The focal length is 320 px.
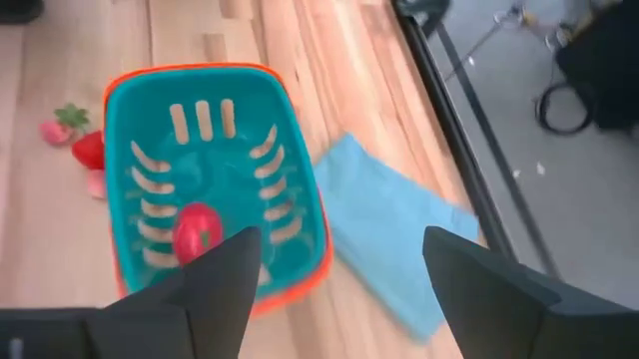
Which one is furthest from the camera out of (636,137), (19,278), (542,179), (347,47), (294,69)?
(636,137)

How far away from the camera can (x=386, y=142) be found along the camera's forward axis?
446mm

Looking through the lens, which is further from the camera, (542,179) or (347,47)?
(542,179)

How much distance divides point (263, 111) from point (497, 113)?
1853 mm

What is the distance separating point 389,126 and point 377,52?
0.134 m

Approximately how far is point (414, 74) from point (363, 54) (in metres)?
0.087

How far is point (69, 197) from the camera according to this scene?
325 mm

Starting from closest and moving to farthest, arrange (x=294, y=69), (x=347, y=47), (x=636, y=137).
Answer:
(x=294, y=69), (x=347, y=47), (x=636, y=137)

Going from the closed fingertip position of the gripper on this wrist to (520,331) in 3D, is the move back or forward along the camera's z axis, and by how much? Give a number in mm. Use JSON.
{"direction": "back", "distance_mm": 45}

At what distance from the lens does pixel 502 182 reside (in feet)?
5.397

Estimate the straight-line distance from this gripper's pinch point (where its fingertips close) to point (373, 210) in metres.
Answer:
0.296

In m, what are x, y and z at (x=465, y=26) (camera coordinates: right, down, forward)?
(0.947, -0.989, 2.046)

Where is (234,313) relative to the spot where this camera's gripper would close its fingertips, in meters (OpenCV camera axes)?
(-0.031, 0.014, -0.030)

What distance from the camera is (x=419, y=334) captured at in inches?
13.89

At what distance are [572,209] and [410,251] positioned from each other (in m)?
1.787

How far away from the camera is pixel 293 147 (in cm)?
31.9

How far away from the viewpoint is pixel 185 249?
11.41 inches

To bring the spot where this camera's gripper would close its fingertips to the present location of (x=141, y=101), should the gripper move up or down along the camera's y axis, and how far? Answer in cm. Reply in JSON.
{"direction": "up", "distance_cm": 9.4}

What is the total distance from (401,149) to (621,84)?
2.163 meters

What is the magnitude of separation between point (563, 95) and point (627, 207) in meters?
0.751

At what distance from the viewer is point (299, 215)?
327 mm

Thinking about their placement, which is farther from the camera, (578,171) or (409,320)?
(578,171)

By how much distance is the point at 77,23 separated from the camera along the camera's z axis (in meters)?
0.401

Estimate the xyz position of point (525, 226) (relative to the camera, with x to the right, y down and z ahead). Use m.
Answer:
(1.022, 0.222, 1.574)

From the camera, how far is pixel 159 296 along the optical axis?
6.0cm

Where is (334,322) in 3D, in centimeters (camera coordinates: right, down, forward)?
(1.9, 14.9, 34.1)
